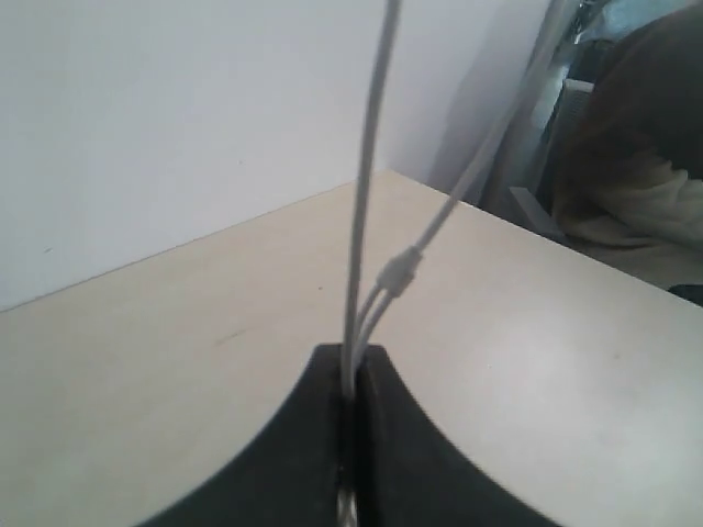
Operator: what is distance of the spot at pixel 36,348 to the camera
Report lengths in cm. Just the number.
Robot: 41.9
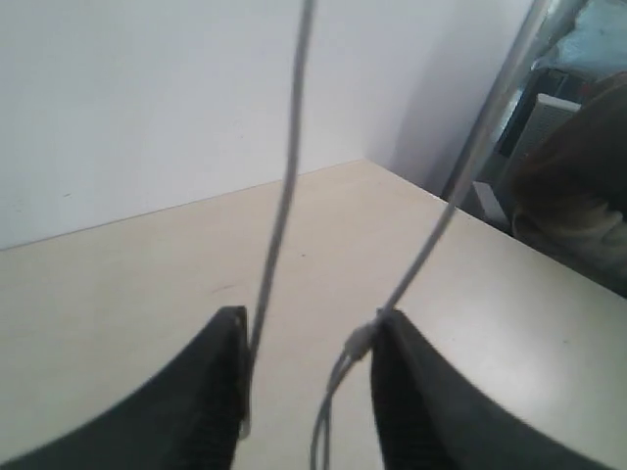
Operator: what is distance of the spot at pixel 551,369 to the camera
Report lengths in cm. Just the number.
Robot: 48.2
